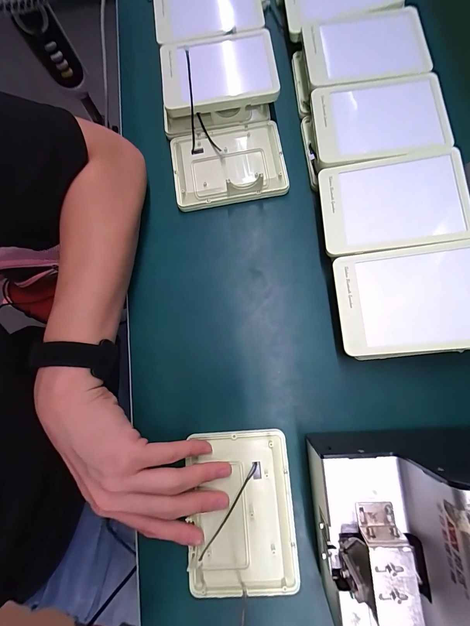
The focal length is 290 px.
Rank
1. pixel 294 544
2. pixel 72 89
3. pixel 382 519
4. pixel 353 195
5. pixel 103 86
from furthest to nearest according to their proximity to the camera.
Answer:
pixel 103 86
pixel 72 89
pixel 353 195
pixel 294 544
pixel 382 519

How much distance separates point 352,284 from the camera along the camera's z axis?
0.932 ft

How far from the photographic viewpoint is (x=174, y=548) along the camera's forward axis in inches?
11.45

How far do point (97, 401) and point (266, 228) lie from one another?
0.25 m

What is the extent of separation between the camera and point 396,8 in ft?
1.12

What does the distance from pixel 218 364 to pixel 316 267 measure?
0.15 metres

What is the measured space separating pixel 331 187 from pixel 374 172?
50 mm

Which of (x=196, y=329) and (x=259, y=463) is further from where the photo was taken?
(x=196, y=329)

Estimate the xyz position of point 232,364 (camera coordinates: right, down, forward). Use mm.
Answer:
(-3, 54, 306)

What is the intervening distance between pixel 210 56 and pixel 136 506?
0.53 meters

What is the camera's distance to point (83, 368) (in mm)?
247

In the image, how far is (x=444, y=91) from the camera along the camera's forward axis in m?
0.32

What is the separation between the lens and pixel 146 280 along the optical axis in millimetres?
319

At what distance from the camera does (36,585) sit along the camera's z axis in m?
0.39

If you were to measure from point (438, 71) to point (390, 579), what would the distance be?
0.47m

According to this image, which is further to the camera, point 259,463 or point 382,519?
point 259,463

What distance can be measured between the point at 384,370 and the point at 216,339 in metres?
0.18

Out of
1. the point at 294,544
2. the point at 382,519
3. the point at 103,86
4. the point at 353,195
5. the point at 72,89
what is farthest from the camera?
the point at 103,86

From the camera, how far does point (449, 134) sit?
307 millimetres

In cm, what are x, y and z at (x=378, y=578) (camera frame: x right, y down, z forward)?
(8.7, 16.2, 17.6)

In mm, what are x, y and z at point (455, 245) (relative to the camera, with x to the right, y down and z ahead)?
(205, -63, 268)

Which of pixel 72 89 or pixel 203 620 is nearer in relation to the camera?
pixel 203 620

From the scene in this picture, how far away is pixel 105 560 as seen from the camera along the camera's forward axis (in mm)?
413
